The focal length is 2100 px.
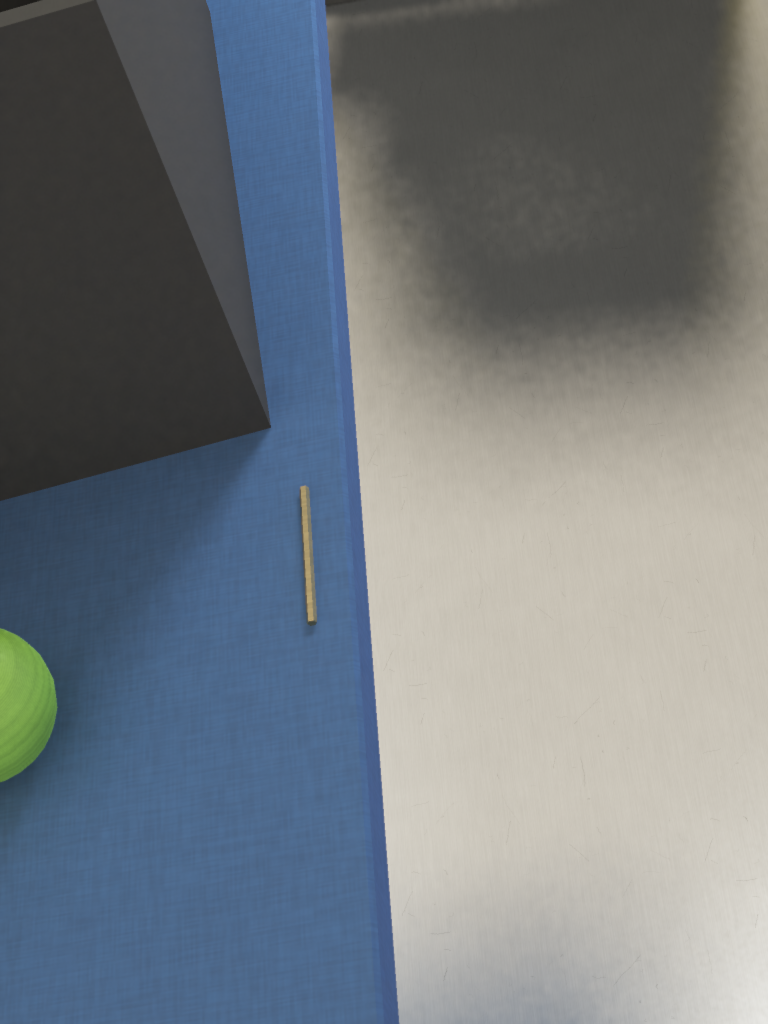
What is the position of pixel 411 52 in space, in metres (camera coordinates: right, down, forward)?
(0.033, -0.548, 2.504)

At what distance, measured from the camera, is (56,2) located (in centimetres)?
71.5

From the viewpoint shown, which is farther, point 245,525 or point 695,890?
point 695,890

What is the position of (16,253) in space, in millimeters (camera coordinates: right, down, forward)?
(-138, -97, 787)

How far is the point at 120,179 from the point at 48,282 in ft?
0.184

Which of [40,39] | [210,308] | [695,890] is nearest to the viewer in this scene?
[40,39]

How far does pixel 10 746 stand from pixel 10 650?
35 millimetres

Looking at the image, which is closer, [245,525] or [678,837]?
[245,525]

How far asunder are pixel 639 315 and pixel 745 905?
68.5cm

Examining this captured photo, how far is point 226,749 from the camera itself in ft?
2.539

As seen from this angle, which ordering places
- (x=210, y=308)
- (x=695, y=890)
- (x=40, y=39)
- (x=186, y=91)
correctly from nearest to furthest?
(x=40, y=39), (x=210, y=308), (x=186, y=91), (x=695, y=890)

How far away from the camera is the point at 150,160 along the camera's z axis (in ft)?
2.505

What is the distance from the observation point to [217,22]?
3.498 feet

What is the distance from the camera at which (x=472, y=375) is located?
2.141 meters

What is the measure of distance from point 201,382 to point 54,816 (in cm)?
18.7

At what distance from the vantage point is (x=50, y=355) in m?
0.827

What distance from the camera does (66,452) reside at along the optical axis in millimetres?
868

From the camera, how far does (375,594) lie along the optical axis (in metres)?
1.987

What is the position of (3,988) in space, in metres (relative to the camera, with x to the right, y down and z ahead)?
(-0.132, 0.166, 0.731)

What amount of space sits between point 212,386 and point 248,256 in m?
0.114

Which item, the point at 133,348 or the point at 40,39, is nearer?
the point at 40,39

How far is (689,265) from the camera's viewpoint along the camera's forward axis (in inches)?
85.39

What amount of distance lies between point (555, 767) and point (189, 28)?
3.255 feet
